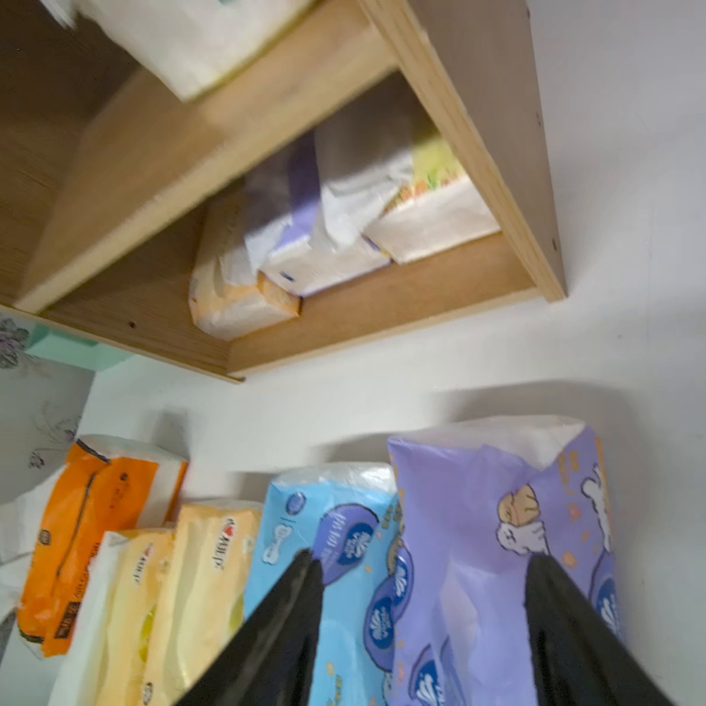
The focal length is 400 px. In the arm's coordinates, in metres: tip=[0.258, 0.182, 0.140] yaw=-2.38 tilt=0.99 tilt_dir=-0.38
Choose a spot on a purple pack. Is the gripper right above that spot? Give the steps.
Purple pack: pixel (500, 481)
Spot straight below the gripper: (522, 561)
Error right in the picture ≈ -0.008 m
Error up in the picture ≈ 0.029 m
Picture right, in the arm's axes = (cos(yaw), sin(yaw)) = (cos(-2.38), sin(-2.38)) = (-0.724, -0.690)
Picture up, in the arm's axes = (-sin(yaw), cos(yaw)) = (0.690, -0.724)
Move = error right * picture right + error up * picture up = -0.008 * (-0.724, -0.690) + 0.029 * (0.690, -0.724) = (0.026, -0.015) m
Goal = tip + move = (0.258, 0.182) + (0.026, -0.015) = (0.284, 0.167) m
Length of the move = sqrt(0.026^2 + (-0.015)^2) = 0.030 m
Lined up (within 0.02 m)? 0.030 >= 0.02, so no
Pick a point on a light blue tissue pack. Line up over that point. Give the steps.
Light blue tissue pack: pixel (332, 510)
Spot straight below the gripper: (522, 561)
Error right in the picture ≈ -0.109 m
Error up in the picture ≈ 0.019 m
Picture right, in the arm's axes = (cos(yaw), sin(yaw)) = (cos(-2.38), sin(-2.38)) = (-0.724, -0.690)
Picture up, in the arm's axes = (-sin(yaw), cos(yaw)) = (0.690, -0.724)
Move = error right * picture right + error up * picture up = -0.109 * (-0.724, -0.690) + 0.019 * (0.690, -0.724) = (0.092, 0.061) m
Goal = tip + move = (0.258, 0.182) + (0.092, 0.061) = (0.350, 0.243) m
Length of the move = sqrt(0.092^2 + 0.061^2) = 0.110 m
Lined up before moving (within 0.02 m)? 0.110 >= 0.02, so no
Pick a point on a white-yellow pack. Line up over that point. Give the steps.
White-yellow pack: pixel (198, 619)
Spot straight below the gripper: (522, 561)
Error right in the picture ≈ -0.200 m
Error up in the picture ≈ -0.036 m
Picture right, in the arm's axes = (cos(yaw), sin(yaw)) = (cos(-2.38), sin(-2.38)) = (-0.724, -0.690)
Picture up, in the arm's axes = (-sin(yaw), cos(yaw)) = (0.690, -0.724)
Move = error right * picture right + error up * picture up = -0.200 * (-0.724, -0.690) + (-0.036) * (0.690, -0.724) = (0.120, 0.164) m
Goal = tip + move = (0.258, 0.182) + (0.120, 0.164) = (0.378, 0.346) m
Length of the move = sqrt(0.120^2 + 0.164^2) = 0.203 m
Lined up before moving (within 0.02 m)? 0.203 >= 0.02, so no
